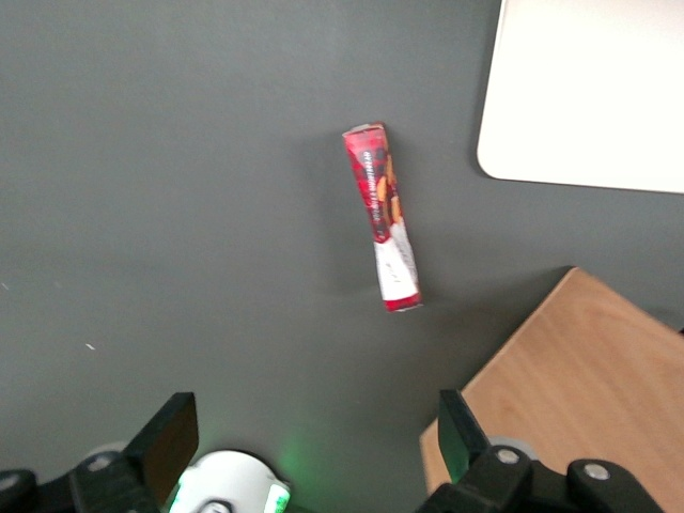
Is the spot at (465, 34) farther from the camera than the spot at (492, 320)? Write 1 for yes and 0 for no.
0
What's the z-distance of the spot at (196, 53) from the camera, in cm? Just the number.
49.6
Distance of the spot at (182, 200) relative to the spot at (59, 172), in cm? Just the number.
16.9
Camera distance of the spot at (182, 200), in cm? Just the number.
55.7
